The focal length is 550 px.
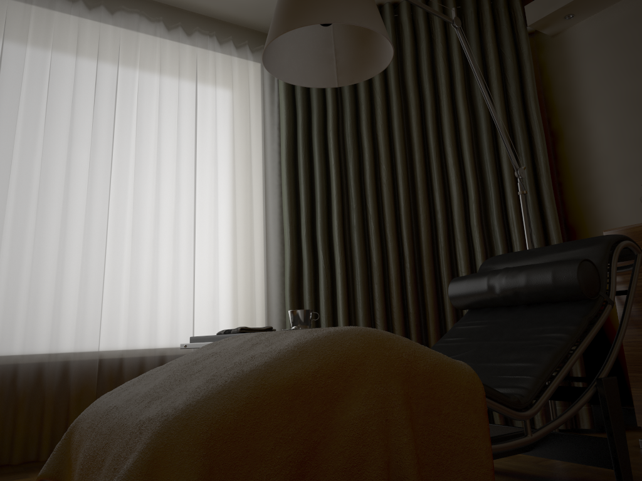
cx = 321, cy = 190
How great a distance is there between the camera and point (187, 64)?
3.24m

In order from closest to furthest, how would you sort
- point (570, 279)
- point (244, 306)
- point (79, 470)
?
1. point (79, 470)
2. point (570, 279)
3. point (244, 306)

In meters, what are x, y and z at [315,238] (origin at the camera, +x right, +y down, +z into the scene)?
(-0.03, 0.28, 3.21)

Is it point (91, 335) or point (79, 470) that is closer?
point (79, 470)

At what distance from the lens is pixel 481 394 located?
132 cm

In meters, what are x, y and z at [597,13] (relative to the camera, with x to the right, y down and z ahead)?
(1.54, -0.98, 3.07)

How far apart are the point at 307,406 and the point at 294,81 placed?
4.28 feet

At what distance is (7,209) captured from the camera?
2.55m

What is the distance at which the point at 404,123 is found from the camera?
331 cm

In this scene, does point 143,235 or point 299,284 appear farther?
point 299,284

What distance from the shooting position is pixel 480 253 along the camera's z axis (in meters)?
2.96

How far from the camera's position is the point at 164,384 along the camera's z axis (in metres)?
1.21

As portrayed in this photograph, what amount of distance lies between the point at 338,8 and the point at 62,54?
1789 millimetres

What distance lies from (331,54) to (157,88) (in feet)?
4.47

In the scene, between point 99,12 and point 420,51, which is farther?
point 420,51

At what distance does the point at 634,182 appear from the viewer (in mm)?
2804

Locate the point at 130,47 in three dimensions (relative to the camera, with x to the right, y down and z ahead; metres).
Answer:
(-1.04, -0.78, 3.02)

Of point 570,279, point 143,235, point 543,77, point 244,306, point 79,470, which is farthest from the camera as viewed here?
point 543,77

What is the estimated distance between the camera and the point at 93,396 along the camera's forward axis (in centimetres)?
252

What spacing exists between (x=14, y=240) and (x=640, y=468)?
2.68m

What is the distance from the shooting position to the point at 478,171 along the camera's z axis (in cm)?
314

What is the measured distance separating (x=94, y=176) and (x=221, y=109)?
33.9 inches

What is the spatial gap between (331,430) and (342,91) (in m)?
2.52
